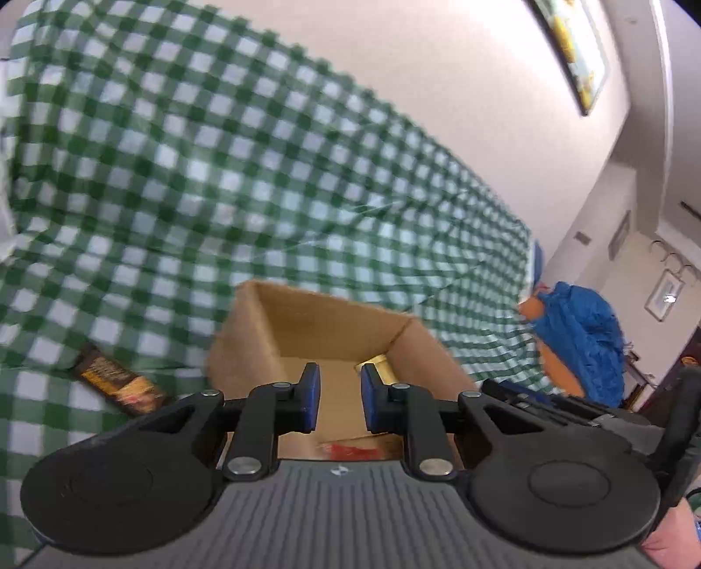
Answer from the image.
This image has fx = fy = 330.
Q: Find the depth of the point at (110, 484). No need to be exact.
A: Estimated at 4 centimetres.
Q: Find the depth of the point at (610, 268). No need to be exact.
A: Estimated at 306 centimetres.
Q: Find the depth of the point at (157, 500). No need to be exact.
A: Estimated at 4 centimetres.
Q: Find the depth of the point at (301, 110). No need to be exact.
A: Estimated at 51 centimetres.
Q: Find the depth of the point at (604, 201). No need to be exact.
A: Estimated at 234 centimetres.
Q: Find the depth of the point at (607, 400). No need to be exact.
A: Estimated at 97 centimetres.
